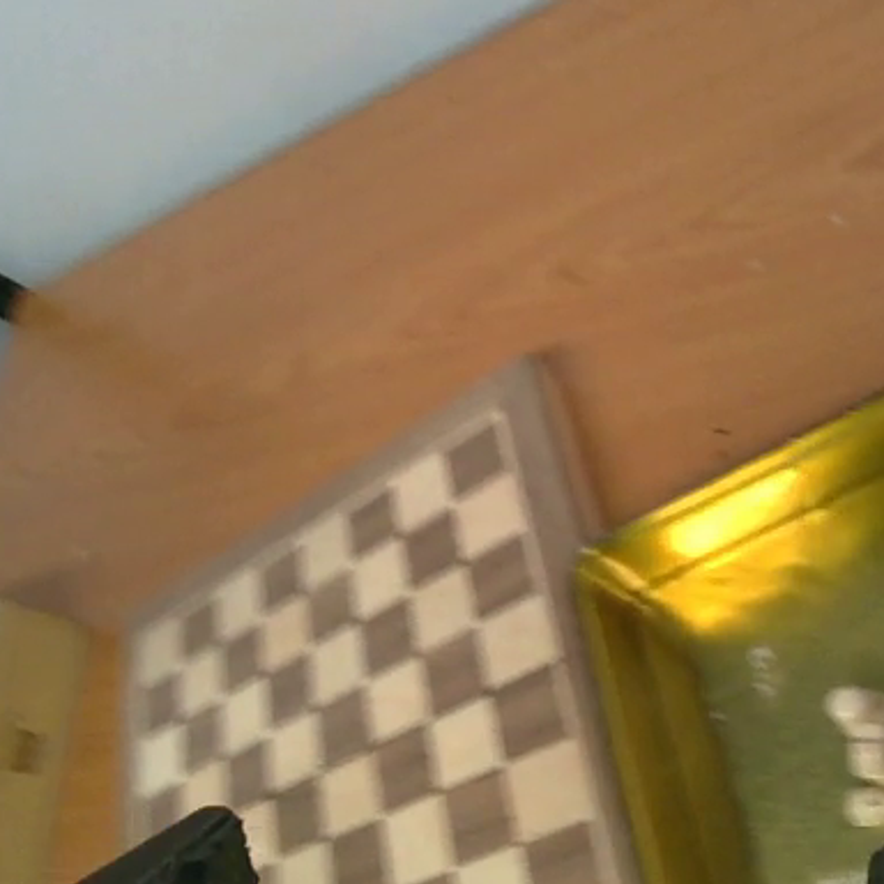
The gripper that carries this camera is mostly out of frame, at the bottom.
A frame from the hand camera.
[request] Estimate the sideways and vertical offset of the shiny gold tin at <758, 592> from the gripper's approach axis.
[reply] 6.8 cm to the right; 9.1 cm down.
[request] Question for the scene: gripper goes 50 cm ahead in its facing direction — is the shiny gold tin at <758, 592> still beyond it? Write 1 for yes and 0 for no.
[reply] 0
